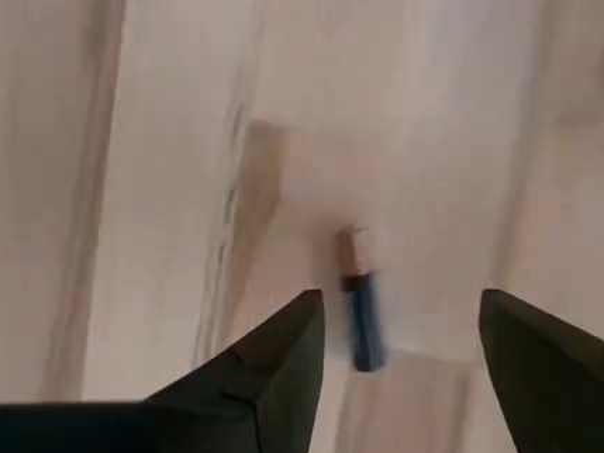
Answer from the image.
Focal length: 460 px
Give the 3D distance separating the lone battery at 358,298 and the surface at 199,329. Round it. Answer: My estimate is 6 centimeters.
What's the depth of the surface at 420,353 in this frame? Round it. Answer: I'd say 15 centimeters.
Checking: how far is the lone battery at 358,298 from my camera right now? Round it. Answer: The depth is 15 centimeters.
Could you check if the surface at 449,109 is closer to the camera than 21 centimeters? Answer: Yes.
From the camera, how far is the surface at 296,206? Round it. Answer: Looks like 15 centimeters.
What's the camera's distance to the surface at 482,177? Round it. Answer: That's 14 centimeters.
Could you estimate how far the surface at 199,329 is from the camera? Round it. Answer: About 16 centimeters from the camera.
